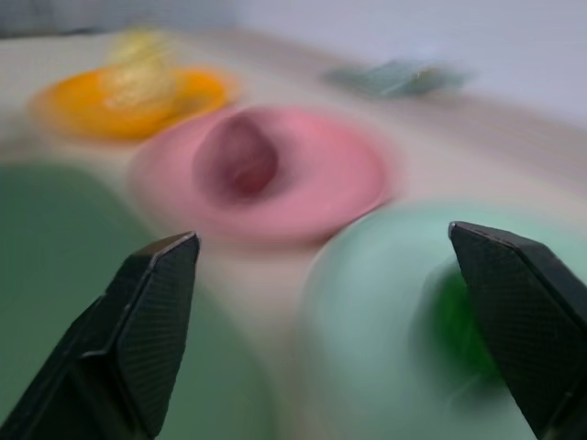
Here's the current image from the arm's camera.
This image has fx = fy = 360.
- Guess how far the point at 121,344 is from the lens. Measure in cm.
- 5.8 cm
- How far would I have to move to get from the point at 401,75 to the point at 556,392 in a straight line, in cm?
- 51.5 cm
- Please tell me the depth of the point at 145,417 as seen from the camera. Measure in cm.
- 6.5 cm
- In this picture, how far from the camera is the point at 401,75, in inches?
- 19.9 in
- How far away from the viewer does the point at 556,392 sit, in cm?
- 6.2 cm
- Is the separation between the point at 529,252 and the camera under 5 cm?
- no
